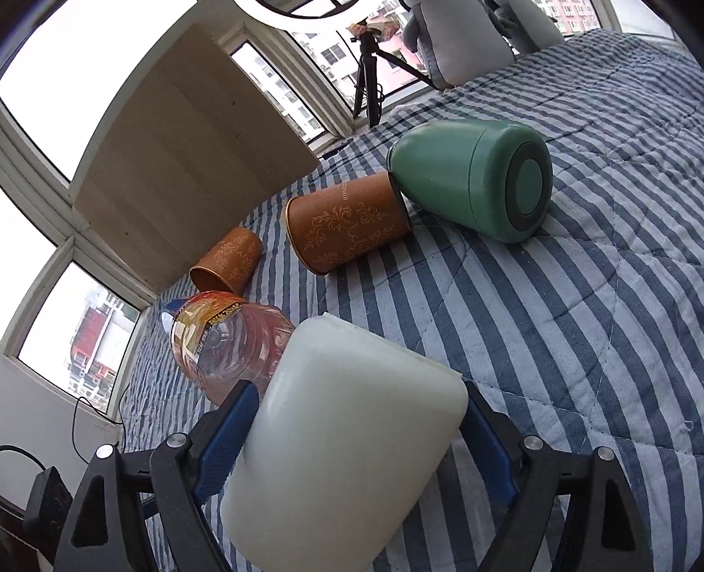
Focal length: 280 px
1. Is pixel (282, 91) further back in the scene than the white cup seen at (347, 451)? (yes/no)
Yes.
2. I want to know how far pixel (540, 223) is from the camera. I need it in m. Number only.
0.153
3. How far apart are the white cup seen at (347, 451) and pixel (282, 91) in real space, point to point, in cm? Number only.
60.7
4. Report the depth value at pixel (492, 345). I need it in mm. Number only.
132
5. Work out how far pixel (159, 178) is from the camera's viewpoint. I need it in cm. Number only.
45.8
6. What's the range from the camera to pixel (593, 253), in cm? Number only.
12.0
